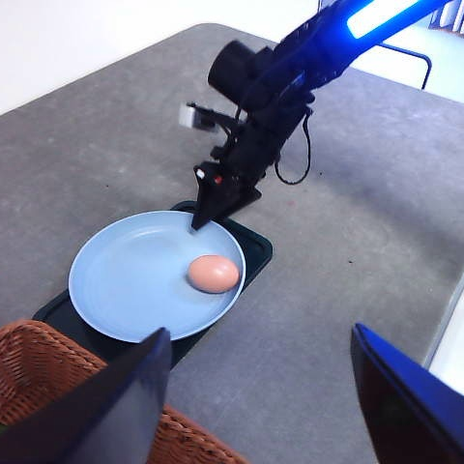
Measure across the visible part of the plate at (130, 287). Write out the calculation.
True span ≈ 20.1 cm
Edge pixels: (68, 280), (244, 271)
Apparent span = √((244 - 68)² + (280 - 271)²) = 176 px
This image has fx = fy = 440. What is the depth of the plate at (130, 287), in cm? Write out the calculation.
Depth = focal length · true span / apparent span = 440 · 20.1 / 176 = 50.2 cm
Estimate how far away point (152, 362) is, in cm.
10.4
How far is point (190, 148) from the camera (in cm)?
75.0
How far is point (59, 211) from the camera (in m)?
0.62
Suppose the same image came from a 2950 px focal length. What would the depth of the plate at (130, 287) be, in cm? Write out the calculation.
Depth = focal length · true span / apparent span = 2950 · 20.1 / 176 = 336.9 cm
